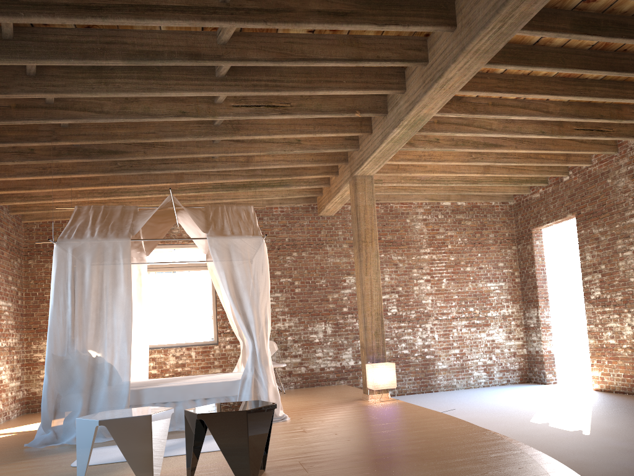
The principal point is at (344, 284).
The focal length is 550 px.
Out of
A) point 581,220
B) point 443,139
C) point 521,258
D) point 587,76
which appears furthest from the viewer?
point 521,258

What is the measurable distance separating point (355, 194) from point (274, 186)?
5.75 ft

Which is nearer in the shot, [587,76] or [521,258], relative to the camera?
[587,76]

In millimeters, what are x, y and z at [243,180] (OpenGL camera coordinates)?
(-1506, 1557, -8090)

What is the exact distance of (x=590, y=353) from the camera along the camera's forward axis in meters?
9.16

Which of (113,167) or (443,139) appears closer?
(113,167)

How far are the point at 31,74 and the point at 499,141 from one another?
5.88 m

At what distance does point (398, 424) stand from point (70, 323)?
3.53 m

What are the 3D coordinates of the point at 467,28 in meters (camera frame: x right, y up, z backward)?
(0.97, 2.04, -4.35)

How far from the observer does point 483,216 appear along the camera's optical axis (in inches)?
436

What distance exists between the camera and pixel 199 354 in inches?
371

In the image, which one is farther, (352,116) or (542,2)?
(352,116)

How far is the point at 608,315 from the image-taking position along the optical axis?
344 inches

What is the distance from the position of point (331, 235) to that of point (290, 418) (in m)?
4.79

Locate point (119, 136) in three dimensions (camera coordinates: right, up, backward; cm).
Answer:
(-248, 164, -602)

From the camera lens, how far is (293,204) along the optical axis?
10060 mm

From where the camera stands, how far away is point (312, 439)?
4861 millimetres

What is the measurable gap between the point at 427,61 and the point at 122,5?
2.64 meters

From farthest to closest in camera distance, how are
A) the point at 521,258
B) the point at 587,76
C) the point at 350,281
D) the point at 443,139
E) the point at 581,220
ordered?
the point at 521,258, the point at 350,281, the point at 581,220, the point at 443,139, the point at 587,76

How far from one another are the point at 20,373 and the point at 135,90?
5723 millimetres

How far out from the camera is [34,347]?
8810 mm

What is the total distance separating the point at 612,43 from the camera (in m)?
5.46

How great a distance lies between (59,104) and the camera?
17.5 ft
